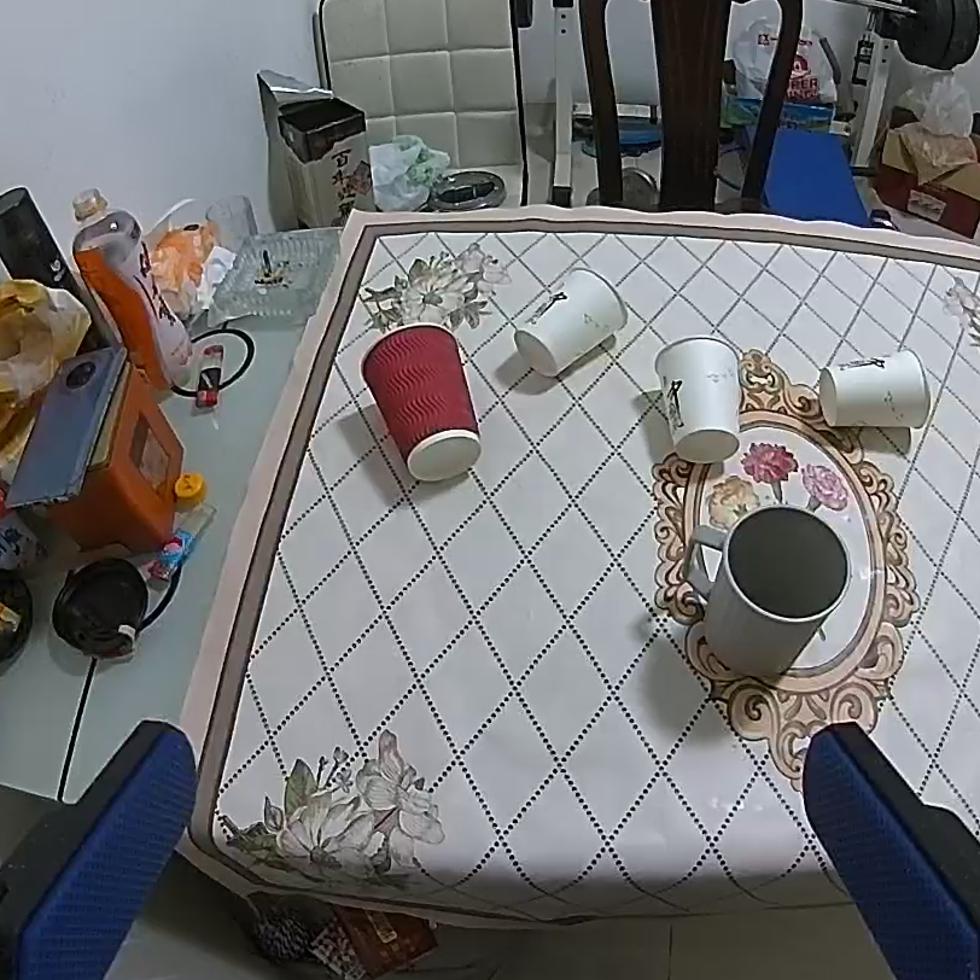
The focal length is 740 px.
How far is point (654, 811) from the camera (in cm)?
45.7
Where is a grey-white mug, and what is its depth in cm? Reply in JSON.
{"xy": [774, 591], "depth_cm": 45.9}
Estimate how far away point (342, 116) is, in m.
1.143
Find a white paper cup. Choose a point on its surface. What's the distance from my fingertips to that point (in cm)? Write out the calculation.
Where the fingertips would meet: at (493, 702), depth ≈ 13.1 cm
White paper cup: at (698, 398), depth ≈ 58.5 cm
Forward = object depth − fingertip depth = 58.5 − 13.1 = 45.4 cm
Right of the fingertips ≈ 16.6 cm
Down from the fingertips ≈ -12.4 cm
Distance = √(forward² + right² + down²) = √(45.4² + 16.6² + (-12.4)²) = 49.9 cm
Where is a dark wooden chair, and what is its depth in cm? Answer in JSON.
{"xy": [689, 79], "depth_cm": 121.7}
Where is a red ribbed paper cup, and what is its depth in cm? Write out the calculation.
Location: (424, 401)
Edge pixels: (396, 328), (462, 475)
Size in the image = √((462 − 396)² + (475 − 328)²) = 161 px
True size ≈ 13.7 cm
Distance from the camera = focal length × true size / size in the image = 740 × 13.7 / 161 = 63.0 cm
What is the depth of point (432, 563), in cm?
58.2
